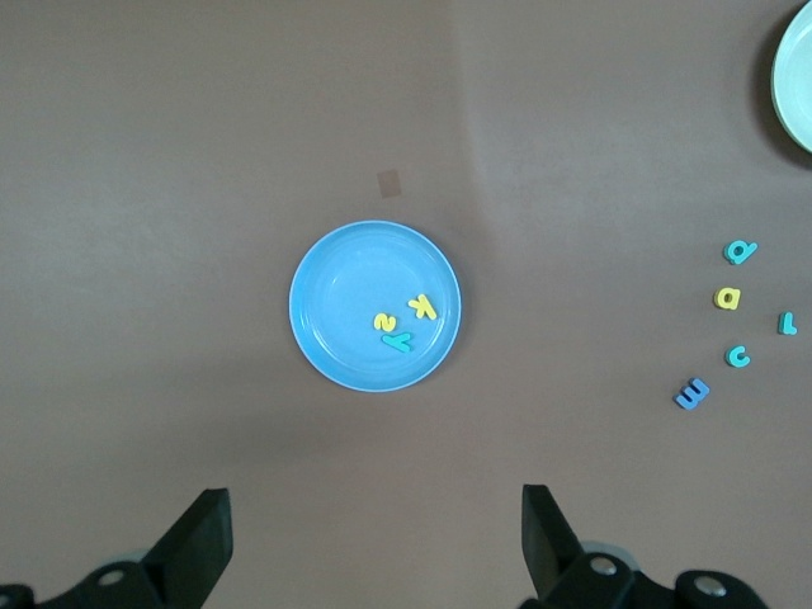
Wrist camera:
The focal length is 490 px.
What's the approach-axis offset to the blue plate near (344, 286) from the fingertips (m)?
Looks like 0.421 m.
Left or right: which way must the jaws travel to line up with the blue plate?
Left for the blue plate.
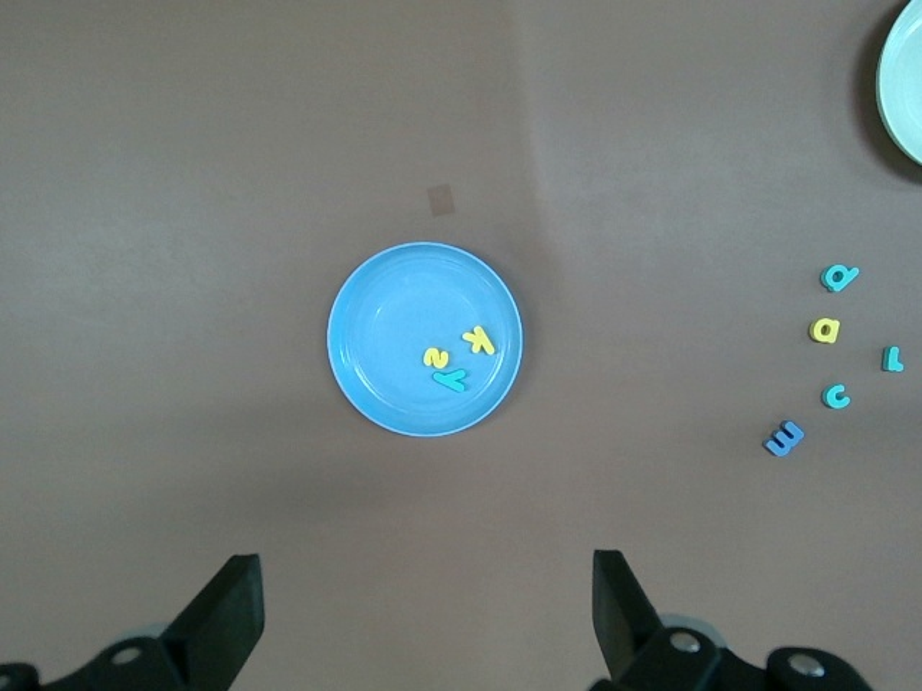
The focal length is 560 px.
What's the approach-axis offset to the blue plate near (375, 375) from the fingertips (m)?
Looks like 0.422 m.
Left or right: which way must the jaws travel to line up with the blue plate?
Left for the blue plate.
